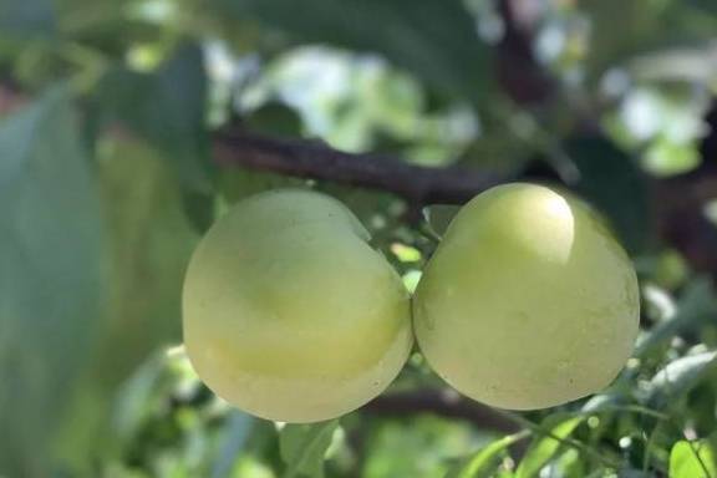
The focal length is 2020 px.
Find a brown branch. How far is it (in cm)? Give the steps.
Position in the image: (351, 167)
Endpoints: (214, 145), (503, 182)
Apparent size = √((503 − 214)² + (182 − 145)²) = 291 px
Real size ≈ 6.3 cm
Distance from the camera = focal length × real size ÷ apparent size = 2020 × 6.3 ÷ 291 = 43.7 cm
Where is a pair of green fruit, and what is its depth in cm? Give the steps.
Position in the image: (359, 311)
Endpoints: (183, 311), (639, 300)
Apparent size = √((639 − 183)² + (311 − 300)²) = 456 px
Real size ≈ 7.9 cm
Distance from the camera = focal length × real size ÷ apparent size = 2020 × 7.9 ÷ 456 = 35.0 cm
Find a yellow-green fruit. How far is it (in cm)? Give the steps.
Position in the image: (295, 310)
Endpoints: (223, 218), (365, 402)
Apparent size = √((365 − 223)² + (402 − 218)²) = 232 px
Real size ≈ 4.0 cm
Distance from the camera = focal length × real size ÷ apparent size = 2020 × 4.0 ÷ 232 = 34.8 cm
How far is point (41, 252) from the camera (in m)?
0.418
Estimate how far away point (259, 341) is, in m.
0.349
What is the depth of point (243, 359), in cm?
35.0
